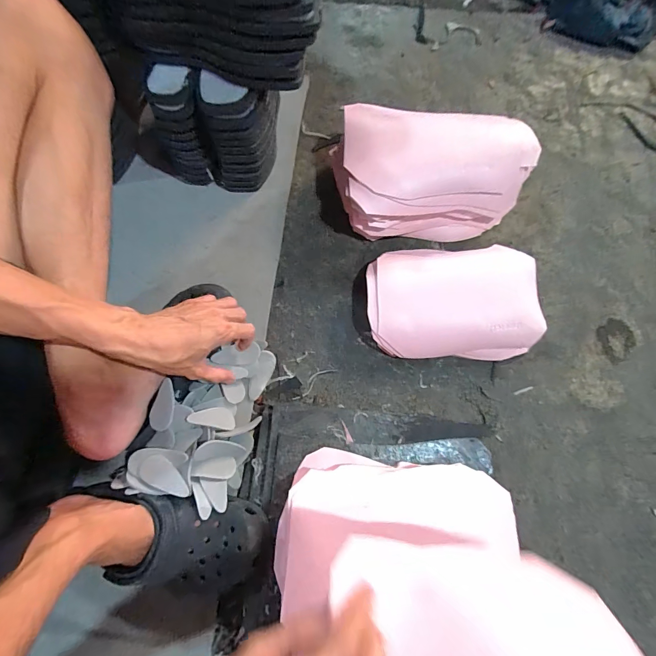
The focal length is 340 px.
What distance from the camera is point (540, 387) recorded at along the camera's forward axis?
52.5 cm

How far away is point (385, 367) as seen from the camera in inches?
20.93

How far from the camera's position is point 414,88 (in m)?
0.671

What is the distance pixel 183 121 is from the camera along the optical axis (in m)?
0.487

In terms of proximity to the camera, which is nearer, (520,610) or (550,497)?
(520,610)

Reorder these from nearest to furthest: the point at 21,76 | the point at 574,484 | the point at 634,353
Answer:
1. the point at 21,76
2. the point at 574,484
3. the point at 634,353

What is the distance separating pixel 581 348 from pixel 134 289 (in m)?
0.721

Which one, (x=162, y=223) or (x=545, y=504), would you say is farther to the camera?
(x=162, y=223)

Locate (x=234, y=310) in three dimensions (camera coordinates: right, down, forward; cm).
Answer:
(-12.5, -2.4, 45.2)

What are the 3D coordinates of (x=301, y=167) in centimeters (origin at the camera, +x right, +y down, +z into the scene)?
(-5.0, -29.8, 62.4)

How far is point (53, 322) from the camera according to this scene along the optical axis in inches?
12.71

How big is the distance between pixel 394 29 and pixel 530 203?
486 millimetres

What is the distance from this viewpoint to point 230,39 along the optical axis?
42.1cm

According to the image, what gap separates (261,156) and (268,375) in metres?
0.349

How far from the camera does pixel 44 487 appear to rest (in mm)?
396

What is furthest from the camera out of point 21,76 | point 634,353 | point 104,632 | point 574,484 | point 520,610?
point 634,353

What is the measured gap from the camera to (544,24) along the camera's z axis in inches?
28.64

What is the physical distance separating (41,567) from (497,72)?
1012 mm

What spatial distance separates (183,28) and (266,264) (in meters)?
0.317

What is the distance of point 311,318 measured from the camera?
0.556m

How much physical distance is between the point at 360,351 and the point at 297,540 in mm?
271

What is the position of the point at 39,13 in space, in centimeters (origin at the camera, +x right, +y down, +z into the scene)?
(-28.2, -30.6, 32.8)

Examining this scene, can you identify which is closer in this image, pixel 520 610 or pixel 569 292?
pixel 520 610
